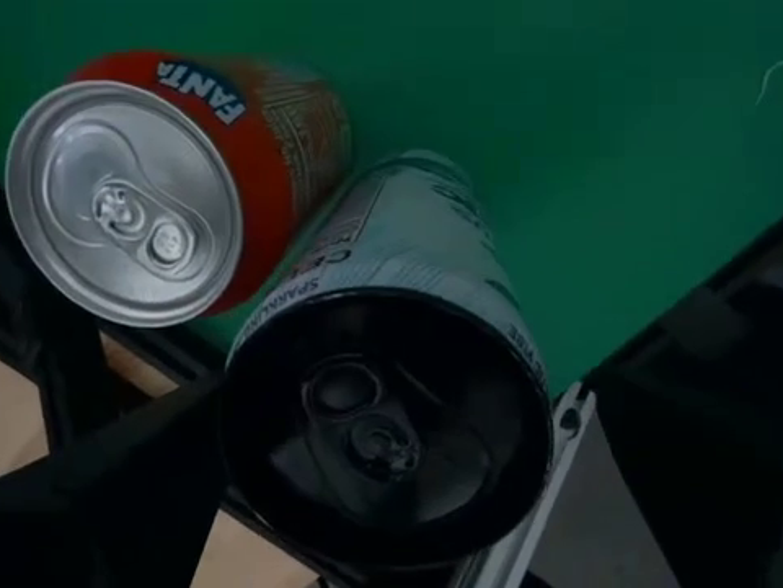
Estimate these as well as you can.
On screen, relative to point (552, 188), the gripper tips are lower.
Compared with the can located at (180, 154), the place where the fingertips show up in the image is lower.
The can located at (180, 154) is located 7 centimetres from the end effector's fingertips.
